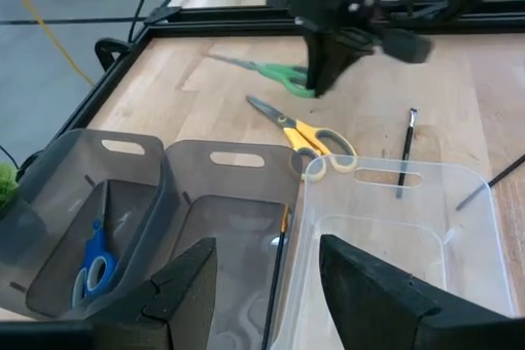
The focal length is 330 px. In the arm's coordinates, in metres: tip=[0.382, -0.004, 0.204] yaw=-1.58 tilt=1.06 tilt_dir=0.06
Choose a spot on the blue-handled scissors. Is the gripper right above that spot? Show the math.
Blue-handled scissors: at (94, 261)
Going straight down, the gripper lands: below the image
Offset right in the image ≈ -0.171 m
Offset up in the image ≈ 0.096 m
Image right, in the arm's axes = (cos(yaw), sin(yaw)) = (cos(-1.58), sin(-1.58)) = (-0.009, -1.000)
Image up, in the arm's axes = (-sin(yaw), cos(yaw)) = (1.000, -0.009)
Move = offset right × image right + offset up × image up = -0.171 × (-0.009, -1.000) + 0.096 × (1.000, -0.009) = (0.098, 0.170) m
Target = tip + move = (0.382, -0.004) + (0.098, 0.170) = (0.480, 0.166) m
Length of the move = √(0.098² + 0.170²) = 0.196 m
Lined up (within 0.02 m)? 0.196 ≥ 0.02, so no
